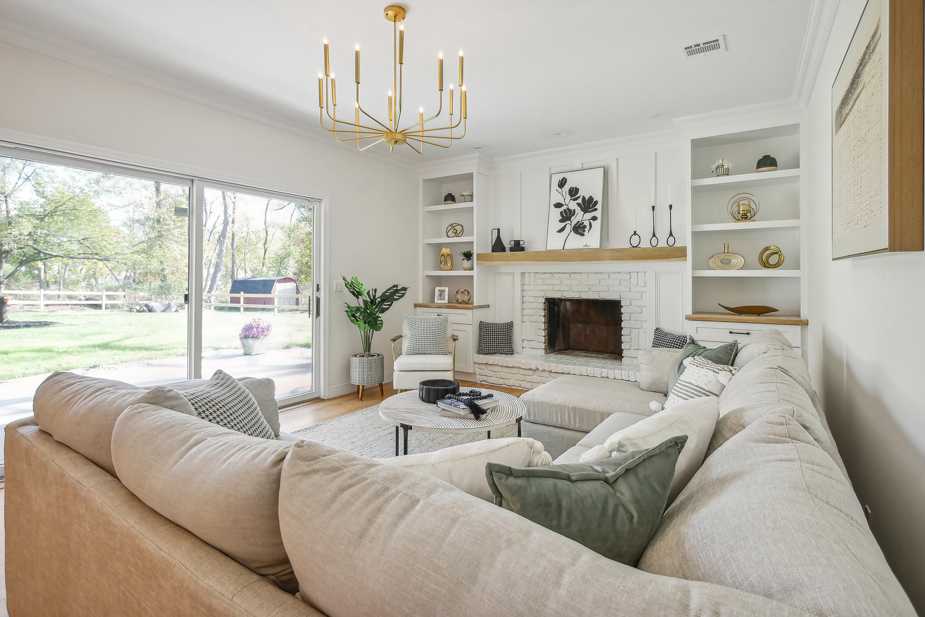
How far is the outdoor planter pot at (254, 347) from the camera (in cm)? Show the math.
Opposite edges: (240, 341), (268, 340)
Physical span ≈ 25.3 cm
Apparent span = √((268 - 240)² + (341 - 340)²) = 28 px
Focal length ≈ 460 px
Depth = focal length · physical span / apparent span = 460 · 25.3 / 28 = 415.6 cm
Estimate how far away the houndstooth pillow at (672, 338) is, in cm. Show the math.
Opposite edges: (653, 336), (686, 342)
Physical span ≈ 30.4 cm
Apparent span = √((686 - 653)² + (342 - 336)²) = 34 px
Depth = focal length · physical span / apparent span = 460 · 30.4 / 34 = 411.3 cm
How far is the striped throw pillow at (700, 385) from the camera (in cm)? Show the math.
Opposite edges: (663, 406), (737, 368)
Physical span ≈ 39.5 cm
Apparent span = √((737 - 663)² + (406 - 368)²) = 83 px
Depth = focal length · physical span / apparent span = 460 · 39.5 / 83 = 218.9 cm
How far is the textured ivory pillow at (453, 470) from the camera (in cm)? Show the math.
Opposite edges: (376, 459), (550, 461)
Physical span ≈ 36.5 cm
Apparent span = √((550 - 376)² + (461 - 459)²) = 174 px
Depth = focal length · physical span / apparent span = 460 · 36.5 / 174 = 96.5 cm
